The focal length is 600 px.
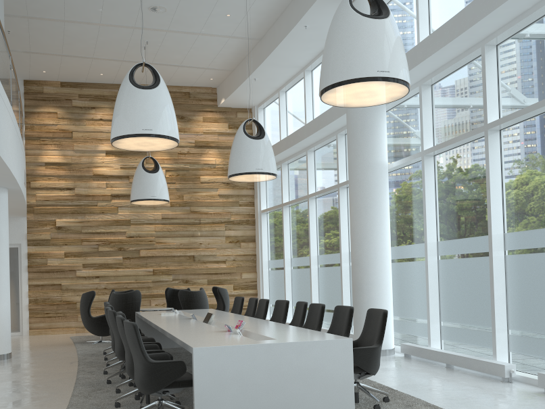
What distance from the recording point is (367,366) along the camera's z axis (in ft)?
19.0

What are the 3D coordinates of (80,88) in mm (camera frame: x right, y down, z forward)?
(-5137, -3103, 16223)

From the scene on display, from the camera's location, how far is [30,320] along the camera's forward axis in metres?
15.1

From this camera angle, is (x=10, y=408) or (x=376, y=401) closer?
(x=376, y=401)

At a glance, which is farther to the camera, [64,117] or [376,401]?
[64,117]

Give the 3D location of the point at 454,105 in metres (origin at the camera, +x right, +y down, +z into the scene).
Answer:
(2.61, -1.41, 8.95)

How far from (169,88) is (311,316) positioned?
10708 millimetres

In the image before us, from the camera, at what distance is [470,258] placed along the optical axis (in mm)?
8436

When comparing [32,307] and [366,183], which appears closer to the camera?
[366,183]

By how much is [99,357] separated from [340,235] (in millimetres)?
5321

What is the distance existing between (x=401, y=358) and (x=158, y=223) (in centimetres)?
893

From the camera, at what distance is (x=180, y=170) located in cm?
1666

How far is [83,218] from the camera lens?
1581 cm

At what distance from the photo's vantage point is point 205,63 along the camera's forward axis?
1528cm

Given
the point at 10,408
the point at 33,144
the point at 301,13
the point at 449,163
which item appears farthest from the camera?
the point at 33,144

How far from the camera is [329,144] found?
13.3m

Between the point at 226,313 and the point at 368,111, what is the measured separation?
4084 millimetres

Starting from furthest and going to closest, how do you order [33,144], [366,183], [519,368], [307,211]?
1. [33,144]
2. [307,211]
3. [366,183]
4. [519,368]

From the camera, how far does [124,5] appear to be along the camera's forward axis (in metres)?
12.0

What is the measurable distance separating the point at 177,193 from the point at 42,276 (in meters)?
4.22

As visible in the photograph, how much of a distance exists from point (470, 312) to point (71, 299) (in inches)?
424

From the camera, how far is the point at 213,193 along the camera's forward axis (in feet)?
55.2

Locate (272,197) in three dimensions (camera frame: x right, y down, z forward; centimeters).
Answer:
(-1, -18, 1650)
